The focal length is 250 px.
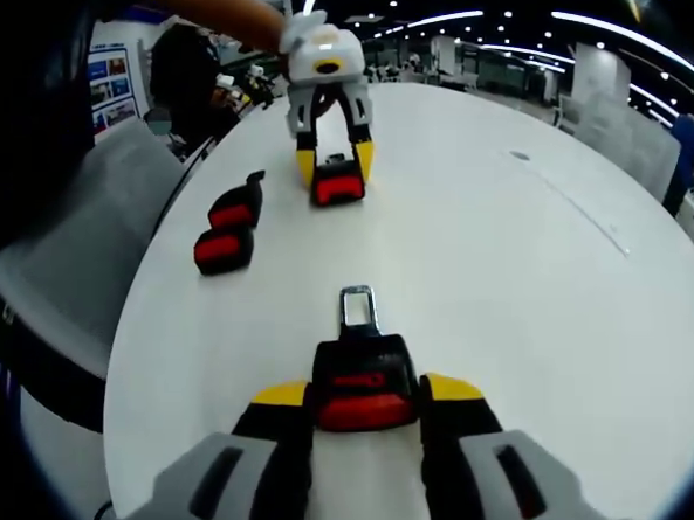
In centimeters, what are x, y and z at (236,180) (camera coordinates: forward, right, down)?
(34.1, -17.0, -12.4)

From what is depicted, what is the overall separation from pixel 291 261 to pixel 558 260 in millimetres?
237

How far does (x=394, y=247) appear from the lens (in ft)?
0.64

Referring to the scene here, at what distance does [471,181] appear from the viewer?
26.2 centimetres

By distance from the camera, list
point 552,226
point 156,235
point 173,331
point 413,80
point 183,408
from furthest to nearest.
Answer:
point 413,80 → point 156,235 → point 552,226 → point 173,331 → point 183,408

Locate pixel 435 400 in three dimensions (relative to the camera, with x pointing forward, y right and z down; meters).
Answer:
(0.077, 0.033, 0.052)

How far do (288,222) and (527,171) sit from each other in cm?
35.0

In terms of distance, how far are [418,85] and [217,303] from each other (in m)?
1.60

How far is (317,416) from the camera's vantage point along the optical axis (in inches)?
3.69

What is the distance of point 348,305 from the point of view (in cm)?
15.9

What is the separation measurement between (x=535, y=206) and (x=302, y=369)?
289 millimetres

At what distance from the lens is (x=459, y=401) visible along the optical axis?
0.07 metres

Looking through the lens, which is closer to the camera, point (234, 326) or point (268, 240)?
point (234, 326)

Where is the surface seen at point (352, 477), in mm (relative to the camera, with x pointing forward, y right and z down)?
(85, 1, 105)

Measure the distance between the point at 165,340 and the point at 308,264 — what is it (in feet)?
0.45

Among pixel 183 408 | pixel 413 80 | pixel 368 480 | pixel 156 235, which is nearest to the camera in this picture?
pixel 368 480

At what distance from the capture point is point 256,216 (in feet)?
0.77

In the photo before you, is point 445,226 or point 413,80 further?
point 413,80

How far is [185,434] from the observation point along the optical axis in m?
0.10

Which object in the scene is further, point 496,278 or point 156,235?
point 156,235

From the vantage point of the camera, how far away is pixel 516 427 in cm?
8.6

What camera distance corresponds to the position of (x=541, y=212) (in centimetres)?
21.2

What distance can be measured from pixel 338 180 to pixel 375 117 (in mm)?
422
